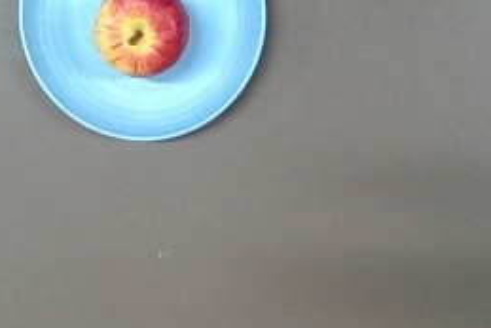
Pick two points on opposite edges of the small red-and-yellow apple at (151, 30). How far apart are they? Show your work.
True size: about 7.0 cm
Endpoints: (95, 30), (188, 30)
Size in the image = 188 - 95 = 93 px
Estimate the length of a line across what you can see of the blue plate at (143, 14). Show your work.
True size: about 19.7 cm
Endpoints: (19, 14), (264, 14)
Size in the image = 264 - 19 = 245 px
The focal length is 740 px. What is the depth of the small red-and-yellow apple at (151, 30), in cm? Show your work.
Depth = focal length * true size / size in the image = 740 * 7.0 / 93 = 55.7 cm
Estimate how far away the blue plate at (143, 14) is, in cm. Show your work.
Depth = focal length * true size / size in the image = 740 * 19.7 / 245 = 59.5 cm
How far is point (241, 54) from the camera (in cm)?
59.8
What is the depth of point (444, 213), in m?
0.63
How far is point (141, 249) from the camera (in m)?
0.64
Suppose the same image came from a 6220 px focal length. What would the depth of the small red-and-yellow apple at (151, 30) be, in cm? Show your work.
Depth = focal length * true size / size in the image = 6220 * 7.0 / 93 = 468.2 cm
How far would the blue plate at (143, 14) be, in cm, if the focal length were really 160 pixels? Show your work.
Depth = focal length * true size / size in the image = 160 * 19.7 / 245 = 12.9 cm
